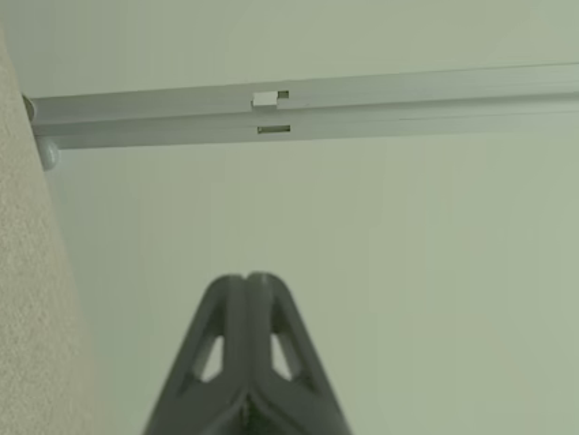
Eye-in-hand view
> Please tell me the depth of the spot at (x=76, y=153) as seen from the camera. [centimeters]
70.6 cm
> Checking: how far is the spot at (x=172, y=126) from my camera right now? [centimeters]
67.8 cm
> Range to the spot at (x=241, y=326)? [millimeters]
93 mm
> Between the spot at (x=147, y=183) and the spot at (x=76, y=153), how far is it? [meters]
0.082 m
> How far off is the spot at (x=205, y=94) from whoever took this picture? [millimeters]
661 mm
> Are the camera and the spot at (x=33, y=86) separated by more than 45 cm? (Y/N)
Y
